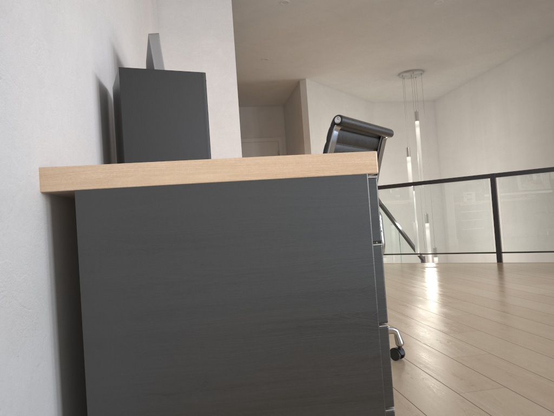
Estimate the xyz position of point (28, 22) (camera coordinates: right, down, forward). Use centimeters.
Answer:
(-42, -31, 80)

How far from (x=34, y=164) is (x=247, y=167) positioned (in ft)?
1.16

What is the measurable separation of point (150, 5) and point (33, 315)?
2.95m

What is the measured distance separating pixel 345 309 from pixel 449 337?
173cm

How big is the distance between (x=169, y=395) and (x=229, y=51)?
3475 mm

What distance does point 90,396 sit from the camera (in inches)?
31.7

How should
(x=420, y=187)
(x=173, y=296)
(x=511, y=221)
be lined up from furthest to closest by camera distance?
(x=420, y=187) > (x=511, y=221) > (x=173, y=296)

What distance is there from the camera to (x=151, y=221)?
2.73ft

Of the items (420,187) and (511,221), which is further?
(420,187)

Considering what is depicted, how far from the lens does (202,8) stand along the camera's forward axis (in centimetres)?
388

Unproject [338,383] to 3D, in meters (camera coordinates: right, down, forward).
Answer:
(0.11, 0.32, 0.87)

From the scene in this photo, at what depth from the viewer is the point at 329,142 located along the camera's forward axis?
5.62 feet

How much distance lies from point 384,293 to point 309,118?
20.8 feet

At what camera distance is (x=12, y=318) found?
66 cm

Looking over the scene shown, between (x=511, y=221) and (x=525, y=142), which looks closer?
(x=511, y=221)

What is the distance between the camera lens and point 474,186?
18.1ft

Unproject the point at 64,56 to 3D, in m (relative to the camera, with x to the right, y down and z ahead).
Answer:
(-0.45, -0.32, 1.01)

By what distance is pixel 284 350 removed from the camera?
2.81 feet

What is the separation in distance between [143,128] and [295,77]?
5952 millimetres

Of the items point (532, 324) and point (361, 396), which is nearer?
point (361, 396)

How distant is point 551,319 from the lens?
260 centimetres

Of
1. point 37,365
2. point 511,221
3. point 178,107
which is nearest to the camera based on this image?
point 37,365

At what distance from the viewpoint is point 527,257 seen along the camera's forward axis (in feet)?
22.0
